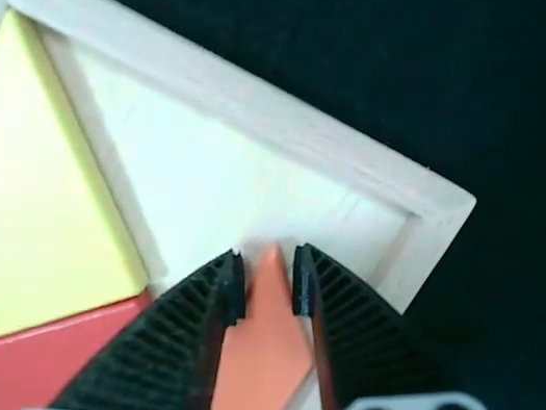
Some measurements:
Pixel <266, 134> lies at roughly 11.3 centimeters from the camera.
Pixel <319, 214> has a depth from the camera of 12.2 centimeters.
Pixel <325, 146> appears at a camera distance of 11.3 centimeters.
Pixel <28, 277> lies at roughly 12.2 centimeters from the camera.
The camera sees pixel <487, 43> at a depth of 10.8 centimeters.
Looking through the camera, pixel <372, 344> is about 9.3 centimeters away.
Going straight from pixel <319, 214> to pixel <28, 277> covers 7.6 centimeters.
